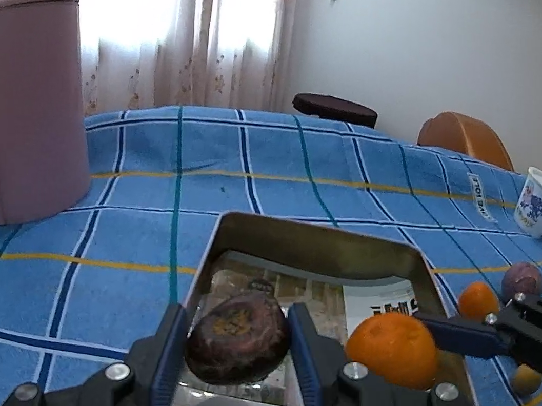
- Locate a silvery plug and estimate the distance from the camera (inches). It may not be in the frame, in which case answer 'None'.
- None
- Give the pixel coordinates of a metal tray. It may not be in the frame, in which case answer 'None'.
- <312, 241>
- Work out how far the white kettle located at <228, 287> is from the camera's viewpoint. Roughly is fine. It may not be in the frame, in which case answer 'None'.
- None
